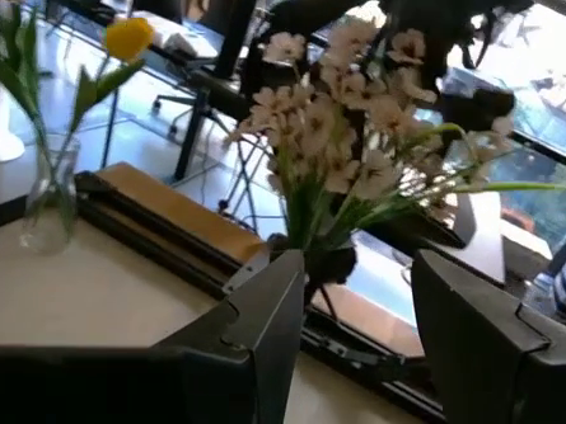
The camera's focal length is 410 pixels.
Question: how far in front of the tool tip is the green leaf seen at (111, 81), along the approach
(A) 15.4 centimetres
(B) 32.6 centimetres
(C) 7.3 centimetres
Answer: (B) 32.6 centimetres

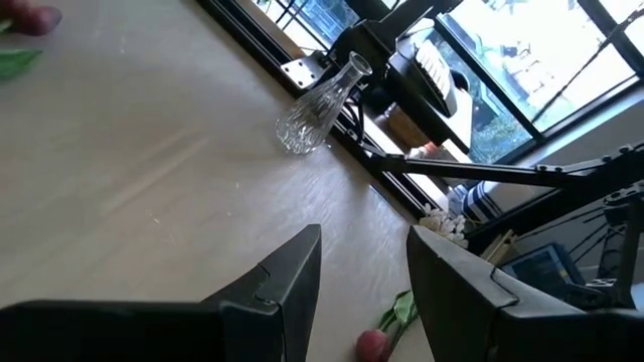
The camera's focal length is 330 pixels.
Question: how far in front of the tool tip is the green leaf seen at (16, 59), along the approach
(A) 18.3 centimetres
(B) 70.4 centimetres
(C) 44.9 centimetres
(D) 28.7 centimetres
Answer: (A) 18.3 centimetres

